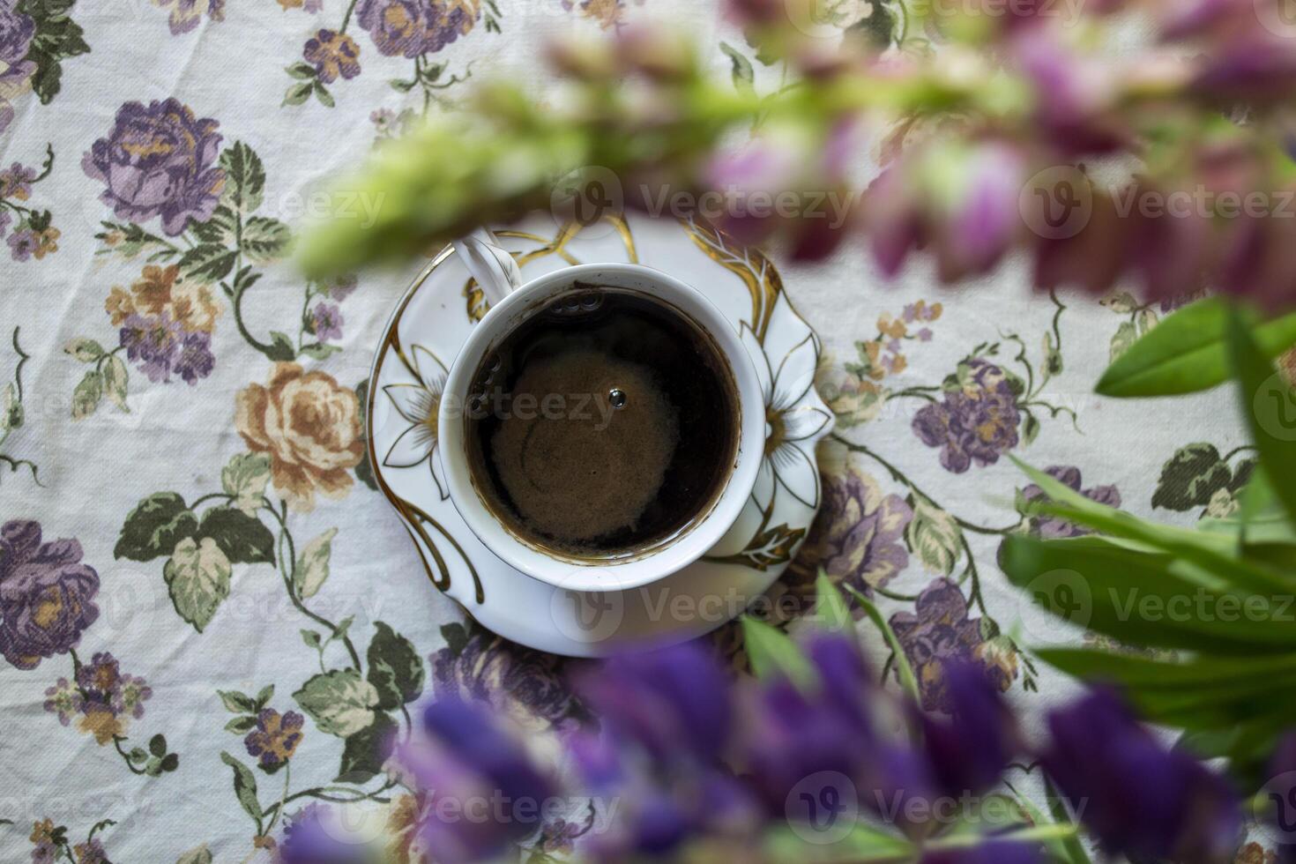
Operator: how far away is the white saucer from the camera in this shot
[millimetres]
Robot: About 394 mm from the camera.
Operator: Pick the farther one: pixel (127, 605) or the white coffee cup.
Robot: Pixel (127, 605) lies farther out.
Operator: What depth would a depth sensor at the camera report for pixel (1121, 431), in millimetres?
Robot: Roughly 423 mm from the viewpoint.
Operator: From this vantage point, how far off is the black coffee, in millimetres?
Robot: The camera is 403 mm from the black coffee.
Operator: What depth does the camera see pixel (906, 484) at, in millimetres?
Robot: Maybe 420 mm.
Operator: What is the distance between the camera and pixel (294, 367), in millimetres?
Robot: The camera is 420 mm from pixel (294, 367).
